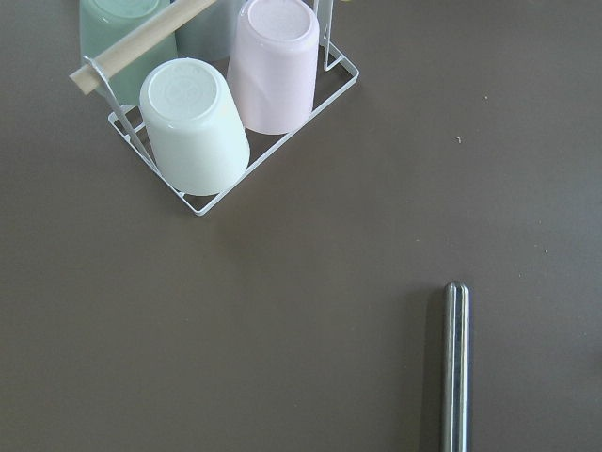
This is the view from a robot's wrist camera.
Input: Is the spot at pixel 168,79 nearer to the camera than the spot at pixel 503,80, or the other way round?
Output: The spot at pixel 168,79
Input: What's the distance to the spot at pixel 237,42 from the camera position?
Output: 30.8 centimetres
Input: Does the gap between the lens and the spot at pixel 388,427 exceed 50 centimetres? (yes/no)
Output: No
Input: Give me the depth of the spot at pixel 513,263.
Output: 45.4 centimetres
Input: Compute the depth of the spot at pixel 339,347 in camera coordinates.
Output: 41.6 centimetres
